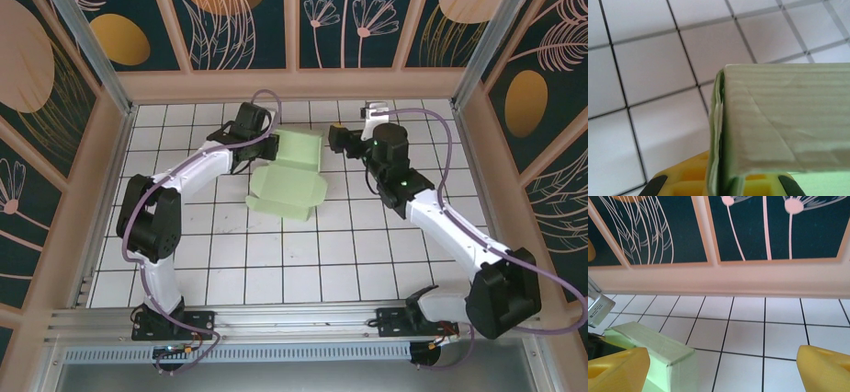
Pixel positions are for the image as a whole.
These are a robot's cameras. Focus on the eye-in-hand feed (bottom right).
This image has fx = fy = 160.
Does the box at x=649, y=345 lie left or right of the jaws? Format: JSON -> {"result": "left"}
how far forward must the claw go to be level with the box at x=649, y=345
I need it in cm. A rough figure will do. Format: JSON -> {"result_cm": 8}
